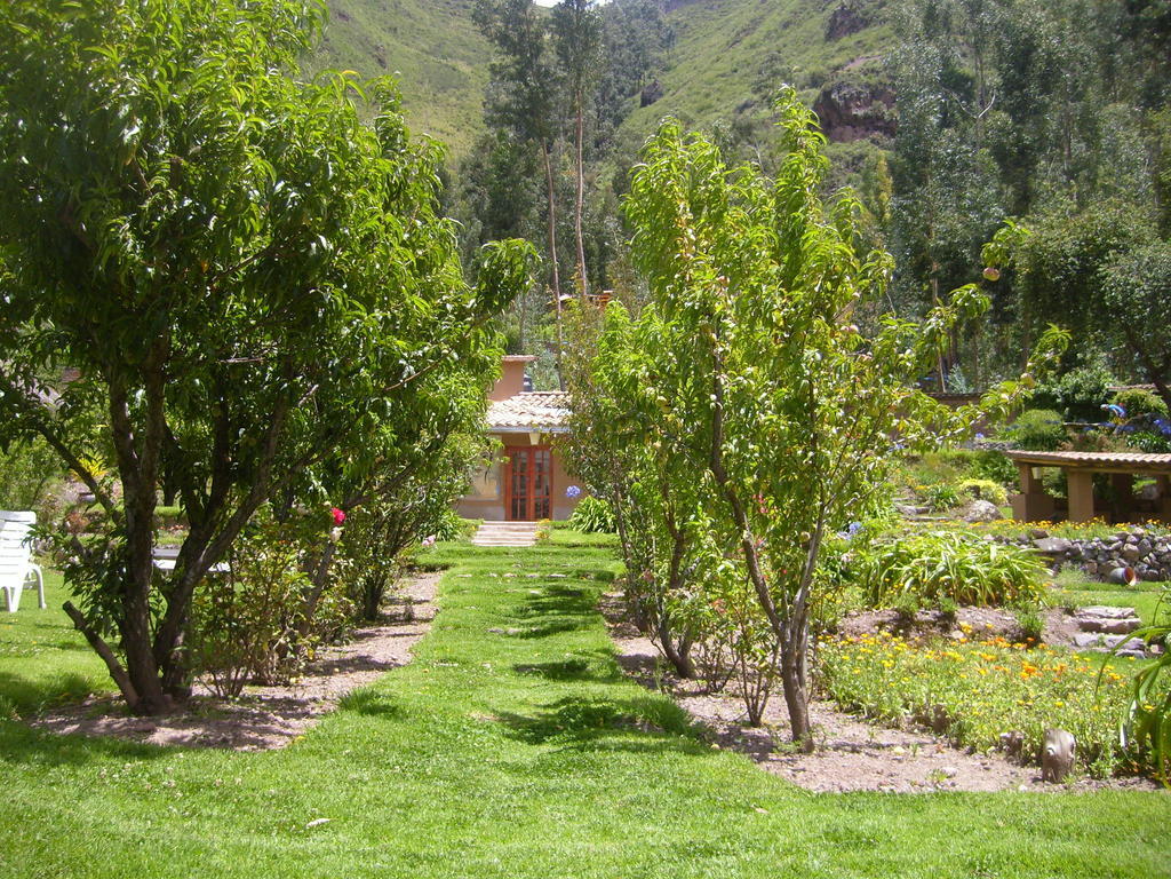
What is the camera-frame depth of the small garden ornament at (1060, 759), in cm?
582.8
